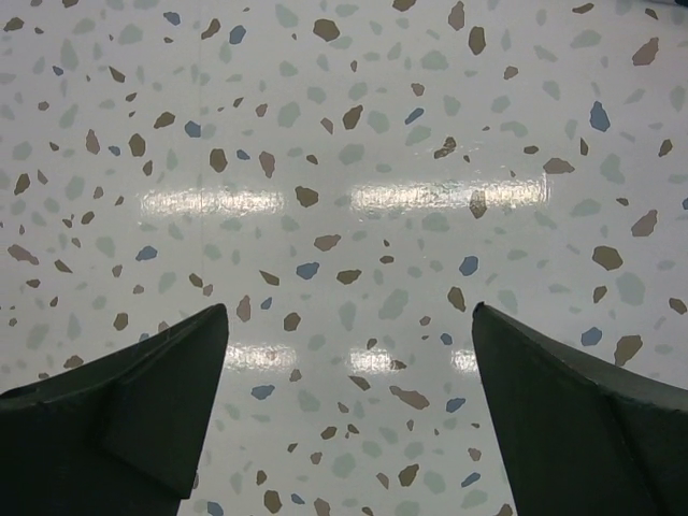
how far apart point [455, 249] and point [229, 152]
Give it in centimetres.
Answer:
19.0 centimetres
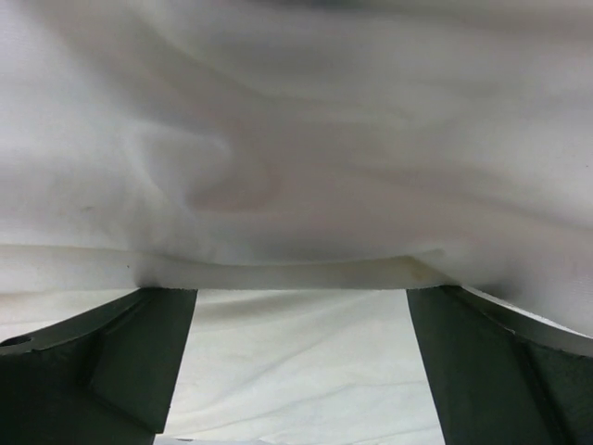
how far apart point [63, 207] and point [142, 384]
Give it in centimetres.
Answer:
7.8 centimetres
